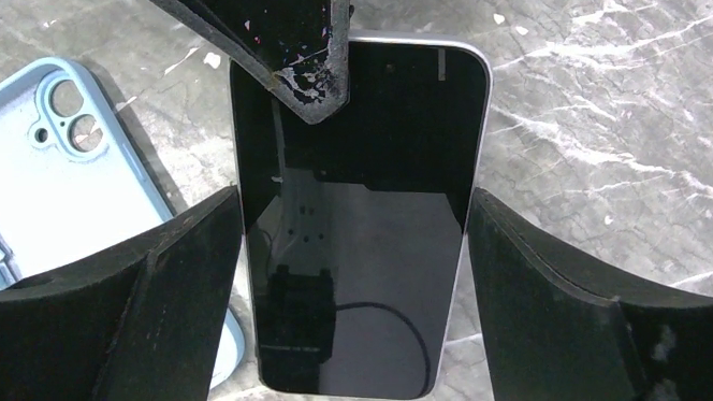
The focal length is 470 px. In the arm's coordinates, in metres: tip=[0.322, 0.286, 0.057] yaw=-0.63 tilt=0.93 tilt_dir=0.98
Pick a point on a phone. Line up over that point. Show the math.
Phone: at (355, 183)
Where the gripper would land: (354, 199)
Error right in the image ≈ 0.001 m
Error up in the image ≈ 0.006 m
Image right, in the arm's axes = (cos(yaw), sin(yaw)) = (cos(-0.63), sin(-0.63)) = (0.808, -0.589)
Image up, in the arm's axes = (-sin(yaw), cos(yaw)) = (0.589, 0.808)
Move = error right × image right + error up × image up = 0.001 × (0.808, -0.589) + 0.006 × (0.589, 0.808) = (0.004, 0.004) m
New position = tip + move = (0.322, 0.286) + (0.004, 0.004) = (0.326, 0.290) m
Length of the move = √(0.004² + 0.004²) = 0.006 m
Already lined up (within 0.02 m)? 0.006 < 0.02, so yes
